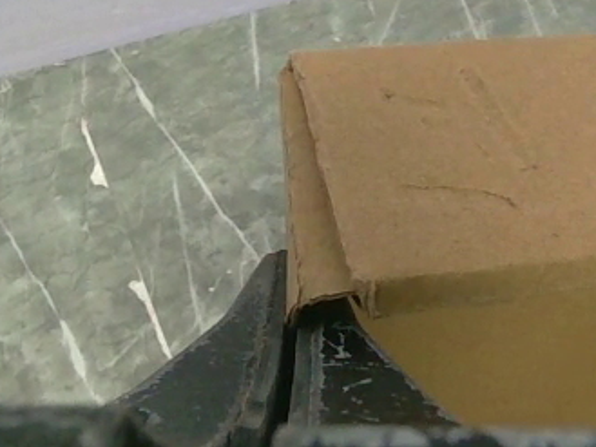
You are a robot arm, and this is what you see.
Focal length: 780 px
<question>Can you tell me whether point (537, 384) or point (444, 28) is closer to the camera?</question>
<answer>point (537, 384)</answer>
<question>What depth would a depth sensor at the camera report for point (553, 250)? Measure in cm.</question>
<answer>10.6 cm</answer>
<question>How far does the camera sit from point (243, 415)? Measure in cm.</question>
<answer>7.8 cm</answer>
<question>Point (459, 133) — depth? Measure in cm.</question>
<answer>12.4 cm</answer>
<question>depth check: point (500, 424) vs point (218, 382), which is farther</question>
<answer>point (500, 424)</answer>
<question>dist point (500, 424) to point (218, 382)? Measure in cm.</question>
<answer>17.8 cm</answer>
<question>Measure how far point (459, 133) and point (444, 28) are from each other. Measure in cm.</question>
<answer>40.1 cm</answer>
